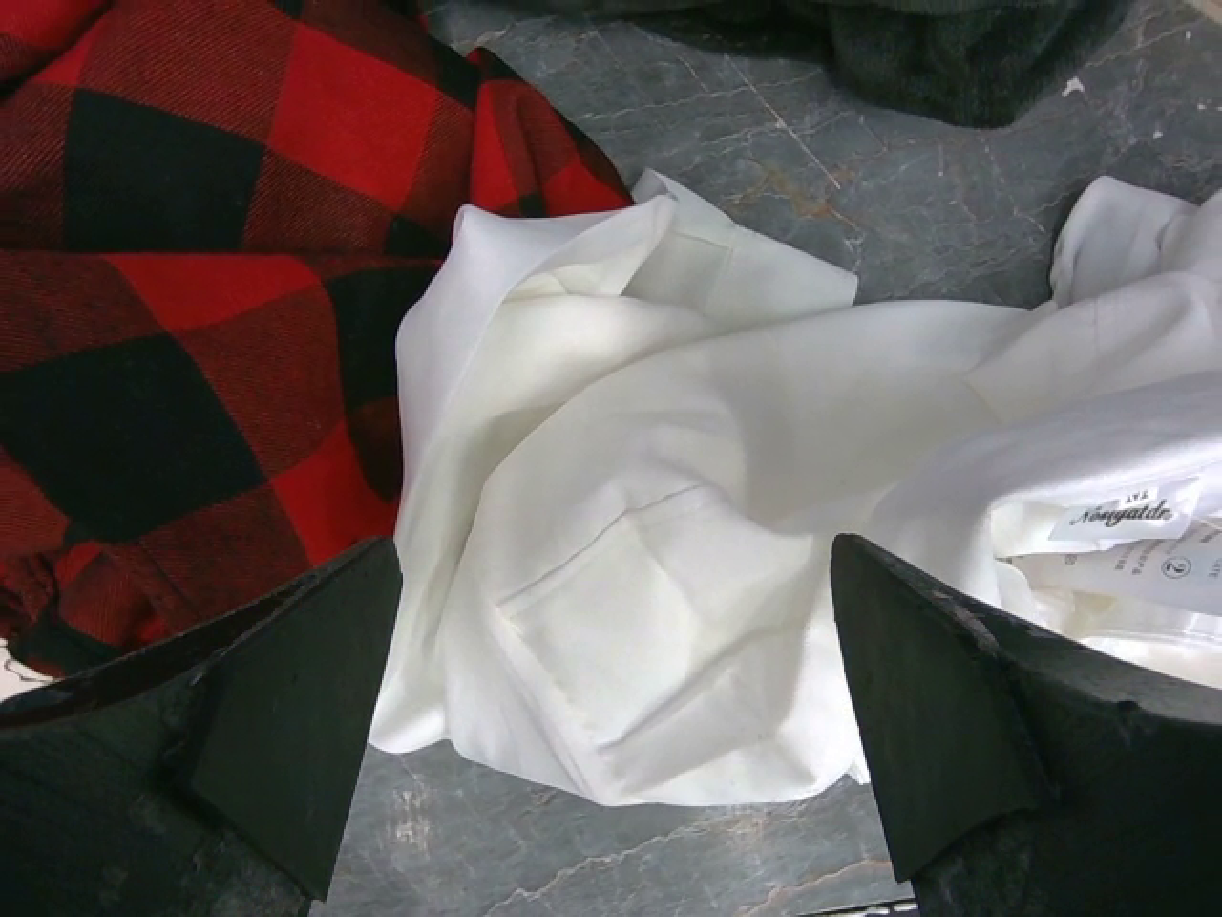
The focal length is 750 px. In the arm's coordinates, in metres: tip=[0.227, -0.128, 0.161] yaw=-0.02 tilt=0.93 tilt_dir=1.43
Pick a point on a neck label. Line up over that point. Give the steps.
Neck label: at (1127, 518)
Where the gripper would land: (580, 534)
Gap right in the picture ≈ 0.143 m
Gap up in the picture ≈ 0.004 m
Picture right, in the arm's axes = (cos(yaw), sin(yaw)) = (cos(-0.02), sin(-0.02)) = (1.000, -0.020)
Picture up, in the arm's axes = (-sin(yaw), cos(yaw)) = (0.020, 1.000)
Move = gap right × picture right + gap up × picture up = 0.143 × (1.000, -0.020) + 0.004 × (0.020, 1.000) = (0.143, 0.001) m
Target = tip + move = (0.227, -0.128) + (0.143, 0.001) = (0.370, -0.127) m
Length of the move = √(0.143² + 0.001²) = 0.143 m
Already lined up (within 0.02 m)? 0.143 ≥ 0.02, so no
